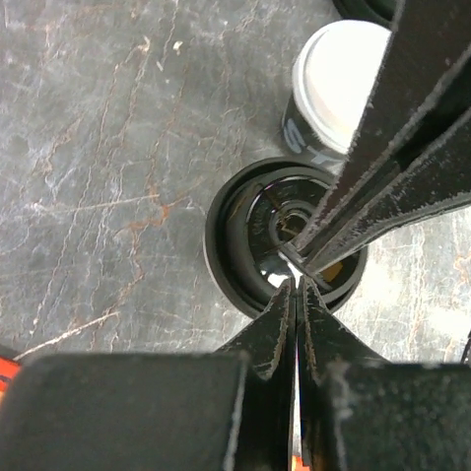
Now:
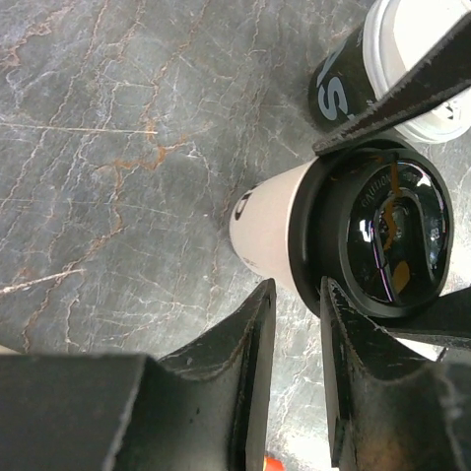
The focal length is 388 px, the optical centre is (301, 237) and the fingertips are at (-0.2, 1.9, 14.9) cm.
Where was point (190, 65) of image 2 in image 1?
[177, 136]
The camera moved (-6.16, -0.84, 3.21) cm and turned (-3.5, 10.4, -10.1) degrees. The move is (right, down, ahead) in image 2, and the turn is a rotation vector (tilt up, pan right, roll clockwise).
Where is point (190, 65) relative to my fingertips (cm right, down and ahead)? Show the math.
Same point in image 1: (177, 136)
Lens distortion: small
Corrected for the turn = (177, 136) rotated by (3.5, -10.4, 10.1) degrees = (115, 73)
Parallax in x = 115 - 190 = -75 px
Pixels from centre = 115 - 301 = -186 px
Depth = (focal length × move right - pixels from centre × move ahead) / parallax = (388 × (-6.16) - (-186) × 3.21) / (-75) = (-2390.08 - (-597.06)) / (-75) = -1793.02 / (-75) = 23.9 cm
Right of the camera = (x - centre x) × depth / focal length = (190 - 301) × 23.9 / 388 = -6.8 cm
Down from the camera = (y - centre y) × depth / focal length = (65 - 237) × 23.9 / 388 = -10.6 cm
Offset = (right, down, depth) - fingertips = (-6.8, -10.6, 23.9) - (-0.2, 1.9, 14.9) = (-6.6, -12.5, 9.0) cm
Between the fingers? no
